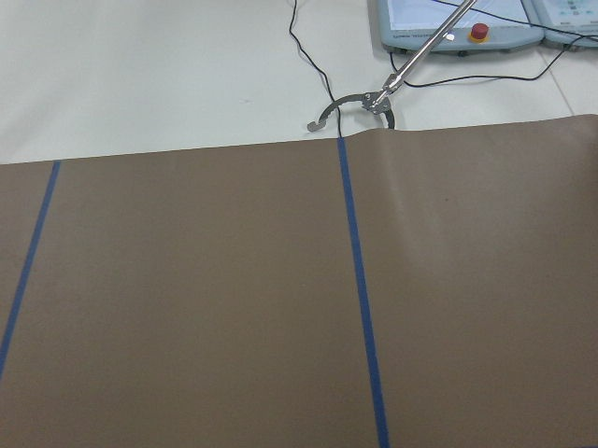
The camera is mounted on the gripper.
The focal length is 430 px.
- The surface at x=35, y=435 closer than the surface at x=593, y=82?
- Yes
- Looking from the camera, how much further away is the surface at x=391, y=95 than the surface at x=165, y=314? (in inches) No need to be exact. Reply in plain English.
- The surface at x=391, y=95 is farther by 11 inches.
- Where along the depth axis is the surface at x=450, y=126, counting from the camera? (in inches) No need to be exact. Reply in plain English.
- About 29 inches.
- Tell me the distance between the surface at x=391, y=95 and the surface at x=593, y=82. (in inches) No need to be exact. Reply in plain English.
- Somewhere around 14 inches.
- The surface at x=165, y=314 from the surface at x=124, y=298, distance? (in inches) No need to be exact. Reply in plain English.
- It's about 2 inches.
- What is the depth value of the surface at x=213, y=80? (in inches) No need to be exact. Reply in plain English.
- 33 inches or so.
